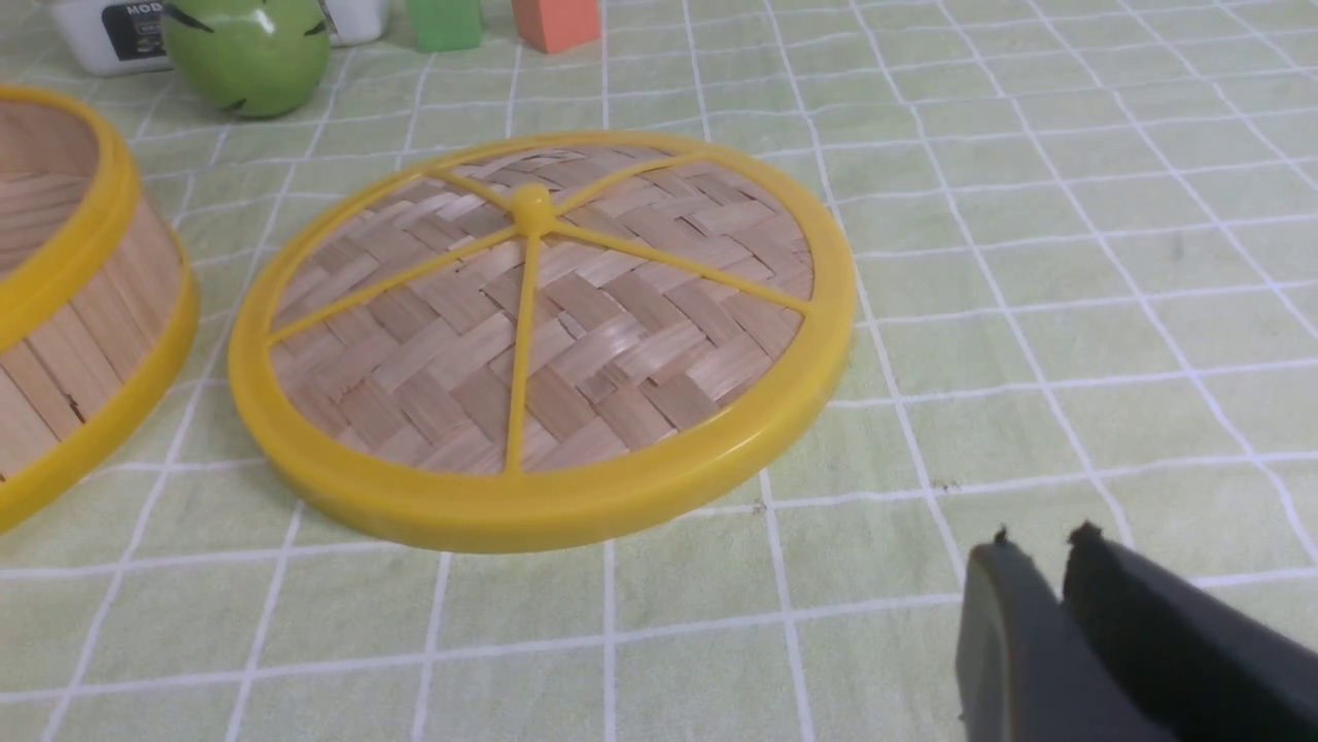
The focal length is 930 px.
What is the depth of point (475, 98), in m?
0.49
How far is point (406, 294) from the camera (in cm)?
33.6
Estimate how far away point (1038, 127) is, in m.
0.43
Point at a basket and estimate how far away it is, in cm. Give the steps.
Location: (491, 410)
Edge pixels: (230, 383), (852, 303)
Size in pixels = √((852 − 230)² + (383 − 303)²) = 627 px
Actual size ≈ 21.3 cm
Distance from the camera = focal length × actual size / size in pixels = 930 × 21.3 / 627 = 31.6 cm
